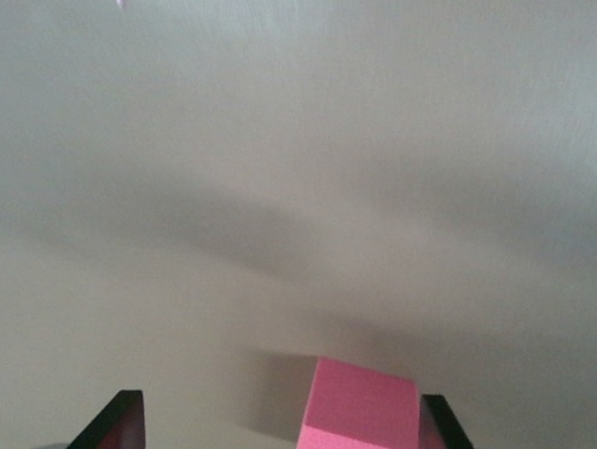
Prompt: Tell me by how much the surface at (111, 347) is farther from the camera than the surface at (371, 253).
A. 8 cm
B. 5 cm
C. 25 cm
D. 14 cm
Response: B.

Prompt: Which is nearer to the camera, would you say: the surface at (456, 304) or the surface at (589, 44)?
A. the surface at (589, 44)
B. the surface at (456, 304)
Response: A.

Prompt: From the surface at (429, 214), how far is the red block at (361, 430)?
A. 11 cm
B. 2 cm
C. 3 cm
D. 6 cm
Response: A.

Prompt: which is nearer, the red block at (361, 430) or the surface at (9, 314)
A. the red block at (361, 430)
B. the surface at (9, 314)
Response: A.

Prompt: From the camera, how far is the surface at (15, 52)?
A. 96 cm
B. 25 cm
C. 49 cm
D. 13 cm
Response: B.

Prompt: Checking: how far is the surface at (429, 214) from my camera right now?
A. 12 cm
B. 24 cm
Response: B.

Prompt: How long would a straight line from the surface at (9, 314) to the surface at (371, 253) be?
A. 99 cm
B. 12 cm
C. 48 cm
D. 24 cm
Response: D.

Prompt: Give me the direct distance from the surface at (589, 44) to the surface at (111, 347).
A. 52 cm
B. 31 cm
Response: B.

